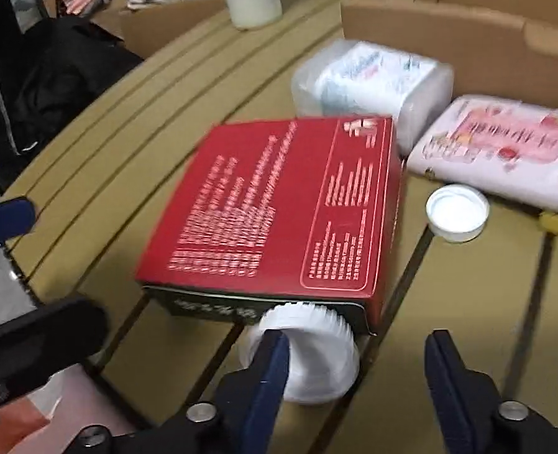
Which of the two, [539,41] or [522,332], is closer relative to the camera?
[522,332]

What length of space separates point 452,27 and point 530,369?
20.5 cm

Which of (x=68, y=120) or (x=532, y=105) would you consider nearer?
(x=532, y=105)

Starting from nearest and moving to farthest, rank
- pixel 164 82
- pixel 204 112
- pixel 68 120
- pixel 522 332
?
pixel 522 332, pixel 204 112, pixel 164 82, pixel 68 120

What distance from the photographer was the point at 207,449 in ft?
0.236

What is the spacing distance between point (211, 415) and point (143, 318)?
0.415 ft

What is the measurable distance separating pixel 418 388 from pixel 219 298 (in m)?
0.087

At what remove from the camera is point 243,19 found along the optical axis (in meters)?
0.410

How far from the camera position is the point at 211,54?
39.7 centimetres

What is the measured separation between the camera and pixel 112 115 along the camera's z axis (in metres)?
0.364

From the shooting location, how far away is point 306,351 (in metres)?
0.134

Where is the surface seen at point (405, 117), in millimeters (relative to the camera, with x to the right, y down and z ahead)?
(65, -59, 188)

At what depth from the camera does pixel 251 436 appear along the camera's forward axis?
0.078 m

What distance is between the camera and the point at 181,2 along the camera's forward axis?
1.973 ft

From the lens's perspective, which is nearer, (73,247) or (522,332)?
(522,332)

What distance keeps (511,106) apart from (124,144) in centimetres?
30.1

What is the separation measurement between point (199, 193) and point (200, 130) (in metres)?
0.124

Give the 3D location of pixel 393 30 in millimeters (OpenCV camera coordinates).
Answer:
(72, -136, 228)

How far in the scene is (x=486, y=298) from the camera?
0.146m

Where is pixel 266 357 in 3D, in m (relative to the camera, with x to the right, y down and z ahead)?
(-0.004, 0.036, 0.102)

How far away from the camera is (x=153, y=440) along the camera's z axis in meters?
0.076

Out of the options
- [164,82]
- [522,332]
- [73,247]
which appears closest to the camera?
[522,332]

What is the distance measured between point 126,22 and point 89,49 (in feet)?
0.433
